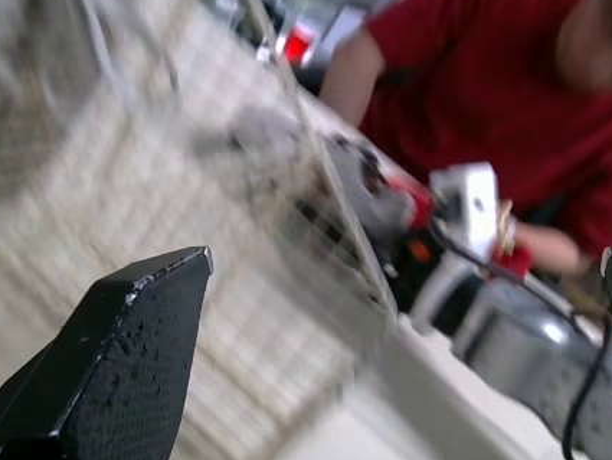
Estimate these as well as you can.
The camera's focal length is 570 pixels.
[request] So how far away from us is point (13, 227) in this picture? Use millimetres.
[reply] about 289 mm
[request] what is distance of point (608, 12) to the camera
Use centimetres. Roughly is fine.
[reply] about 72 cm
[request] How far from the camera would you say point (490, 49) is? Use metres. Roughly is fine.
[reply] about 0.85 m
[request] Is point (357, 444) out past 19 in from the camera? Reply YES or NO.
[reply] NO
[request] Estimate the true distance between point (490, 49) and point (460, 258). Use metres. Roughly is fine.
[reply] about 0.61 m
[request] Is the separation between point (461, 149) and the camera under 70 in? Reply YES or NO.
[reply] YES
